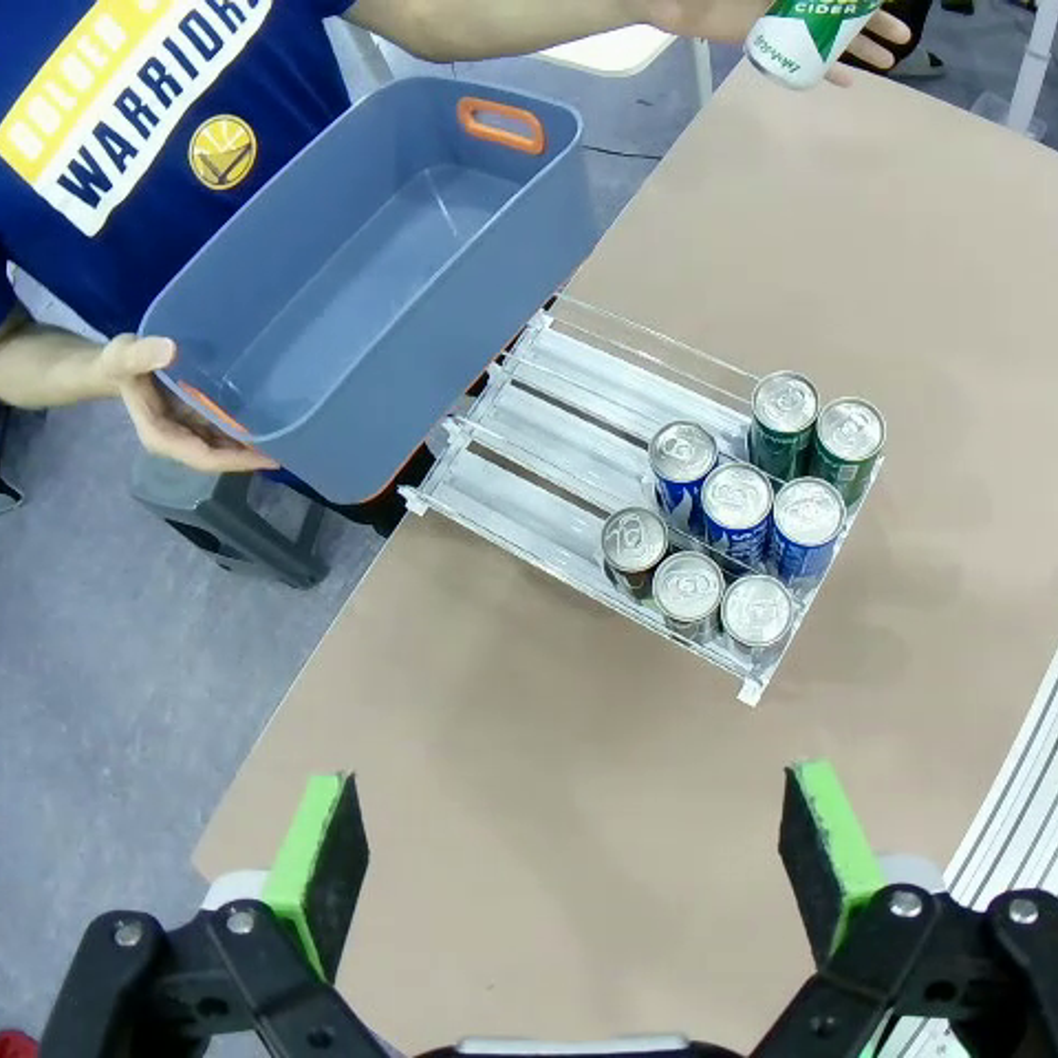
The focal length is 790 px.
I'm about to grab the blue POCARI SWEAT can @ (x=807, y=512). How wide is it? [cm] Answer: Measured across, the blue POCARI SWEAT can @ (x=807, y=512) comes to 4.8 centimetres.
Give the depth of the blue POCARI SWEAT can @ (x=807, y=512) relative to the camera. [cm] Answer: Measured from the camera, the blue POCARI SWEAT can @ (x=807, y=512) is 54.6 centimetres away.
